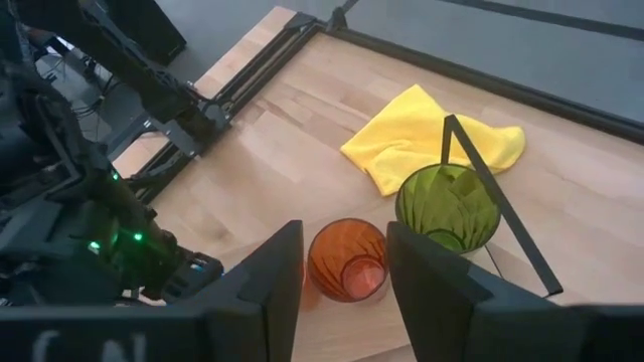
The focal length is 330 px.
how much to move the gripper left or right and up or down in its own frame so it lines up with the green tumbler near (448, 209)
Right: 0.126 meters and down: 0.097 meters.
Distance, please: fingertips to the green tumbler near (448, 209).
0.275 meters.
